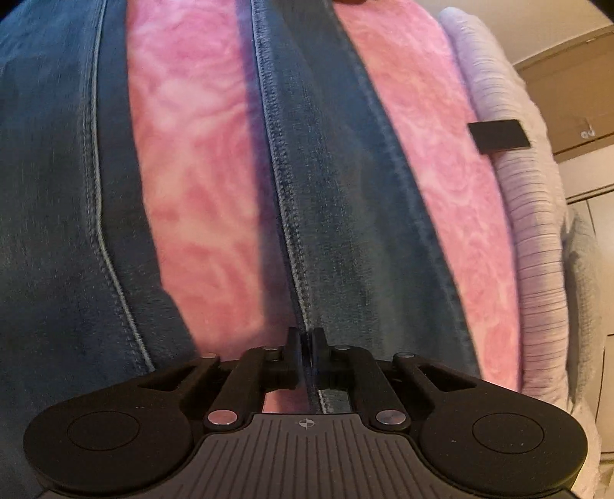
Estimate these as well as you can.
Prompt: How much distance separates the camera from the spot at pixel (448,61)? I need it in cm. Just the number.
Response: 50.3

Prompt: The spot at pixel (468,82) further away than the spot at pixel (414,82)?
Response: Yes

Prompt: Report the depth value at the spot at pixel (433,75). I need it in cm. Just the number.
Response: 41.6

Prompt: How far do you reckon the spot at pixel (307,77) is from the spot at pixel (468,82)? I need it in cm. Just the number.
Response: 58.7

Prompt: How far is the spot at pixel (376,427) from me, looking through this camera? I need it in cm. Just the number.
Response: 5.4

